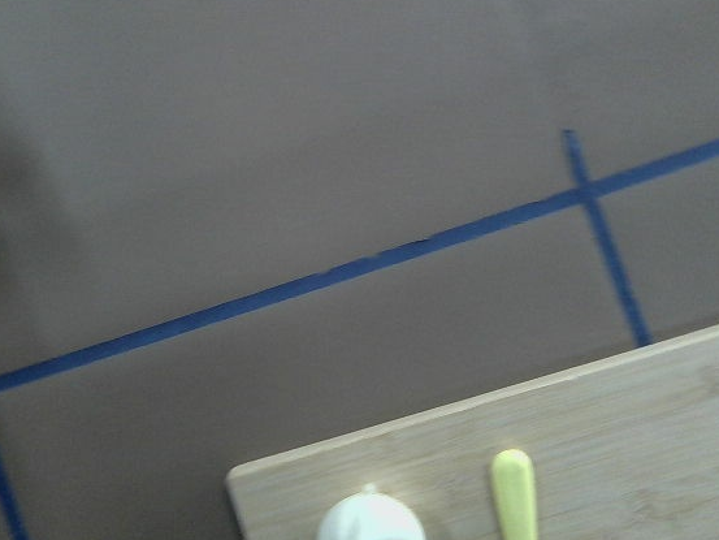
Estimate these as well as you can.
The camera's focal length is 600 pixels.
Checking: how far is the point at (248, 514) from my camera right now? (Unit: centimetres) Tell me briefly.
About 33.4 cm from the camera.
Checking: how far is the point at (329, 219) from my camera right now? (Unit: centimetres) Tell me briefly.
About 34.8 cm from the camera.
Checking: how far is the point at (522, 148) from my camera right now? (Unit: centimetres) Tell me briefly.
About 34.9 cm from the camera.
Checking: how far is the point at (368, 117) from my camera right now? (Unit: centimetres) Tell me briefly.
About 34.7 cm from the camera.
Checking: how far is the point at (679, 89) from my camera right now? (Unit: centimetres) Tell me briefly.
About 34.9 cm from the camera.
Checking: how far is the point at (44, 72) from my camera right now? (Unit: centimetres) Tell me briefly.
About 34.2 cm from the camera.
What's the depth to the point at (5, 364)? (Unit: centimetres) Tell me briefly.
Roughly 34.7 cm from the viewpoint.
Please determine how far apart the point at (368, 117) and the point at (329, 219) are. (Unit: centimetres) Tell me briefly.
About 6.2 cm, straight-line.
